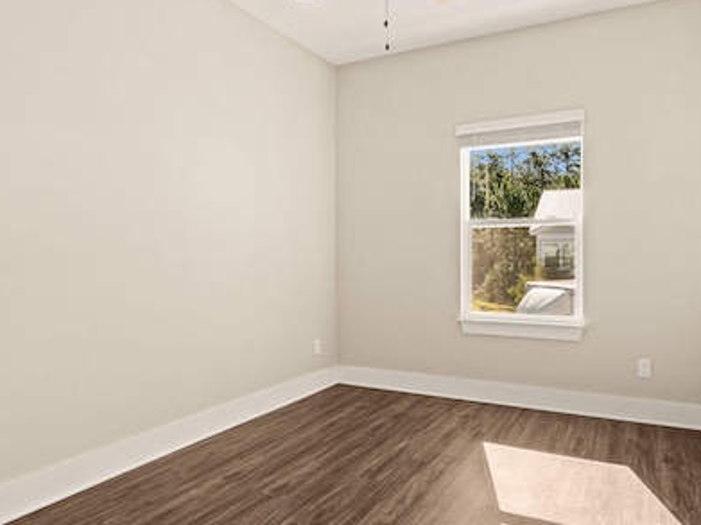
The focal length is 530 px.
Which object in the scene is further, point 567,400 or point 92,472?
point 567,400

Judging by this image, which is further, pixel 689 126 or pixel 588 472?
pixel 689 126

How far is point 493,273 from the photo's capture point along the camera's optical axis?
13.2ft

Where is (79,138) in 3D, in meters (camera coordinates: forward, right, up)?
(2.65, -1.31, 0.60)

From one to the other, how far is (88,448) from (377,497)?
4.77 feet

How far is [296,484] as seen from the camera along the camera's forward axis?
261 cm

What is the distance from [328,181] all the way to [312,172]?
233mm

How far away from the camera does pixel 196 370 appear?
10.8 ft

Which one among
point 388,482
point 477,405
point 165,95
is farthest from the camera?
point 477,405

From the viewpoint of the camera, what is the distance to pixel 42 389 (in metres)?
2.51

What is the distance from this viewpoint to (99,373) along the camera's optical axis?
2757mm

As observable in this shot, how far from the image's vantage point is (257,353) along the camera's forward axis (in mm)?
3774

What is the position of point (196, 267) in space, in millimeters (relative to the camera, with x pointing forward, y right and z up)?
(3301, -937, -33)

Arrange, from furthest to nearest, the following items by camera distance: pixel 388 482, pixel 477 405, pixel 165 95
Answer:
pixel 477 405 → pixel 165 95 → pixel 388 482

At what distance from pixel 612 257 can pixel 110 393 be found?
126 inches

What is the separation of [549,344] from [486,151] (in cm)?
154

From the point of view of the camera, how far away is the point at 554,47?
3.67 metres

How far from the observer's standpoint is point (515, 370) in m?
3.85

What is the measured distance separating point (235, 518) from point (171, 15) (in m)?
2.72

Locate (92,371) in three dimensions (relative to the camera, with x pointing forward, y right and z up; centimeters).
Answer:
(272, -128, -55)

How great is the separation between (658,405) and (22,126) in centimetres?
391

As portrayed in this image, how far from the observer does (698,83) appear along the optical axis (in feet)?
10.5

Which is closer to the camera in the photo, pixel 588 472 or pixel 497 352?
pixel 588 472
